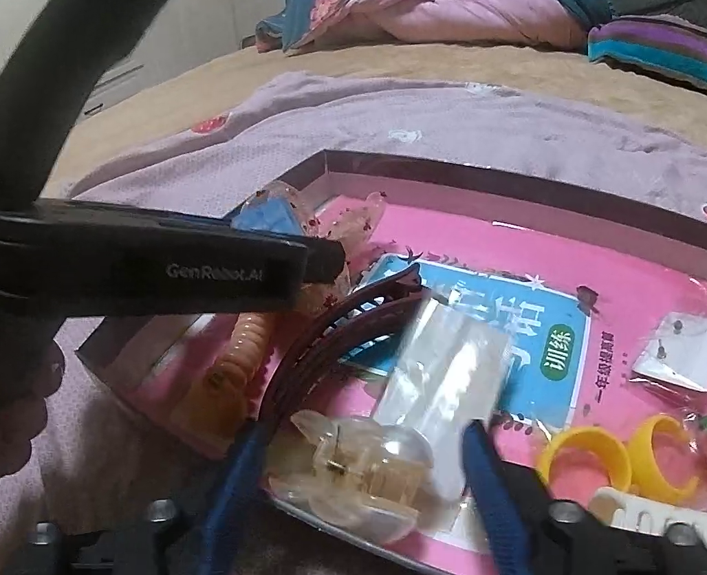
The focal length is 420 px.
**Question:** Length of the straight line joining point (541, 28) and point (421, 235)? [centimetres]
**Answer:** 105.9 cm

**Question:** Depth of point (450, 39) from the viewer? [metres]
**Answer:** 1.019 m

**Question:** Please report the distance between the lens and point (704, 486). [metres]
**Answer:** 0.103 m

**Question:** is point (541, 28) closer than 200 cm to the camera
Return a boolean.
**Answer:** true

